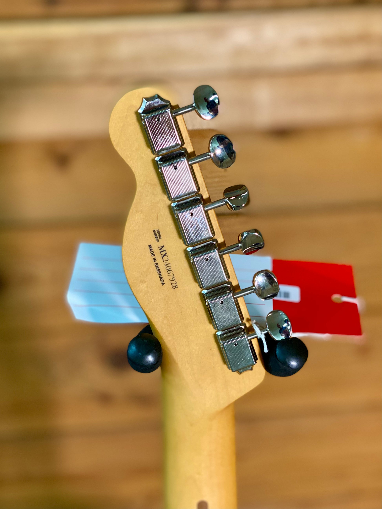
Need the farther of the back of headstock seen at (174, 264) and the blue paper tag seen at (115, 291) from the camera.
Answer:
The blue paper tag.
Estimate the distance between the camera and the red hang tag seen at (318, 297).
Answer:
39.2 centimeters.
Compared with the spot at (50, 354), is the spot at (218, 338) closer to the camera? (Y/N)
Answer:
Y.
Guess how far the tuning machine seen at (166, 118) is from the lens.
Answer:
32.4 centimeters.
